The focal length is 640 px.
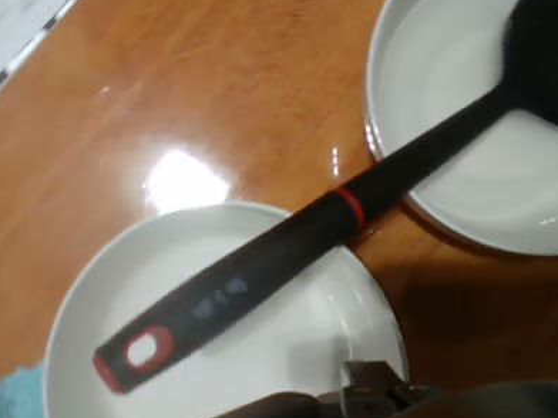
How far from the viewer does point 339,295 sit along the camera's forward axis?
364 mm

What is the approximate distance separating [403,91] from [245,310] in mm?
185

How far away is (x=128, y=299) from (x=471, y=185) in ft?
0.69

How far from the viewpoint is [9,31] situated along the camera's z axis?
0.40 metres

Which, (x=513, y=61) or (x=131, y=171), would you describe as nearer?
(x=513, y=61)

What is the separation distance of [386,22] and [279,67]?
89 mm

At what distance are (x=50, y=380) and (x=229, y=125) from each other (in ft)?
0.60

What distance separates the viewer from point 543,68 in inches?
14.64

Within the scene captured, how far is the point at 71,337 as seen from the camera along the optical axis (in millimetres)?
327

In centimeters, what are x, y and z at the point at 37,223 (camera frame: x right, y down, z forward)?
(-15.0, 0.9, 39.7)

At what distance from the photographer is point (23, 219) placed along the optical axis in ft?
1.30

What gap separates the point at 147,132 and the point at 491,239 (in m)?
0.21

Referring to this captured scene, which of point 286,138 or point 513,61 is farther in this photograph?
point 286,138

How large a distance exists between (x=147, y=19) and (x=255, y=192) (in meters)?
0.13

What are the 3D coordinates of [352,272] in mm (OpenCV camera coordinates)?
(37, 32, 328)

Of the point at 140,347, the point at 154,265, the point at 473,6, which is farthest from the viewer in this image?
the point at 473,6

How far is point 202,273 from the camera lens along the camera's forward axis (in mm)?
259

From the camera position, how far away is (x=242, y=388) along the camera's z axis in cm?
38.6

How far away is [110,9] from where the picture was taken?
0.40 metres

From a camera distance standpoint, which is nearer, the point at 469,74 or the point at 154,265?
the point at 154,265

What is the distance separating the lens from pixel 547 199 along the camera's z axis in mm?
384

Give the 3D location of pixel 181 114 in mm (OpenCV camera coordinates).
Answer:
(-61, -59, 402)

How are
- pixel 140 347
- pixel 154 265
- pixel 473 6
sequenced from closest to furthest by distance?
pixel 140 347, pixel 154 265, pixel 473 6
